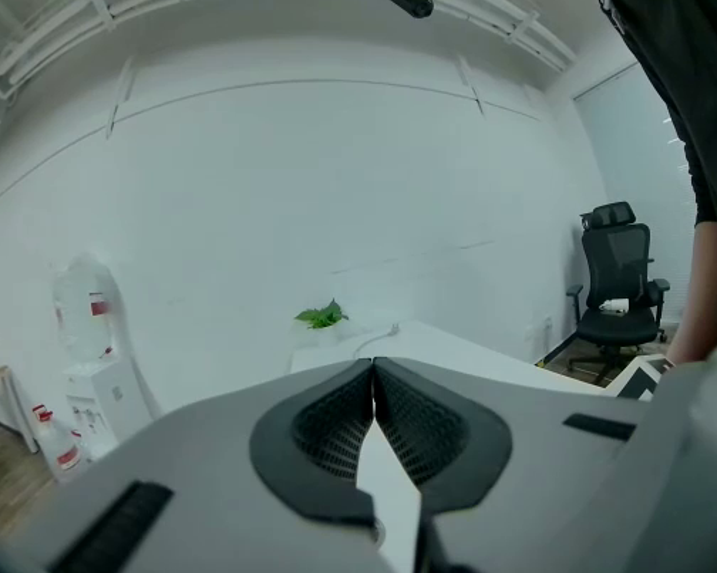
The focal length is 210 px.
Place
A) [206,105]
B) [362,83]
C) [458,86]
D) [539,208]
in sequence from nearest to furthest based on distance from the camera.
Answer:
[206,105] < [362,83] < [458,86] < [539,208]

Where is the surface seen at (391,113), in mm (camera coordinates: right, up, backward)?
(185, 987, -983)

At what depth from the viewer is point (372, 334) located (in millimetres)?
980

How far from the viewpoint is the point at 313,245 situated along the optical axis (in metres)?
0.948

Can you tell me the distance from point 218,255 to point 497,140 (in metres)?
1.907

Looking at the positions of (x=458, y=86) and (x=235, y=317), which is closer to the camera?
(x=235, y=317)

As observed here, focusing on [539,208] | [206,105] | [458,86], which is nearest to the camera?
[206,105]

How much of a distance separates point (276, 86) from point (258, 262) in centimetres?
96.5

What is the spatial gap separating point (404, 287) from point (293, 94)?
3.918 ft

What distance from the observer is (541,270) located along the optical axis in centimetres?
133.9

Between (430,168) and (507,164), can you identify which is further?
(507,164)

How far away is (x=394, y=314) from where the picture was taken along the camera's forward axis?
106.1 centimetres

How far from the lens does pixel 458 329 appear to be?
3.808 feet

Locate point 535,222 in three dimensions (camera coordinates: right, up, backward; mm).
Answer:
(1352, 456, -1296)

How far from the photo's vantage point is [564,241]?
1.415 meters

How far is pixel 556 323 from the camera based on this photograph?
144.9 cm

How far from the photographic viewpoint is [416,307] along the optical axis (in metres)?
1.086

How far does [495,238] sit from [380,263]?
80.7 cm

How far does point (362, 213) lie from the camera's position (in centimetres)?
98.8

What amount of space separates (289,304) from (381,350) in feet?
1.470

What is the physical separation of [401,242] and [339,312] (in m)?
0.460

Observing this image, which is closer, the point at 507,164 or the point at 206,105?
the point at 206,105

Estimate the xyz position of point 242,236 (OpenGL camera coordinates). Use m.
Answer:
(-0.515, 0.210, -0.873)
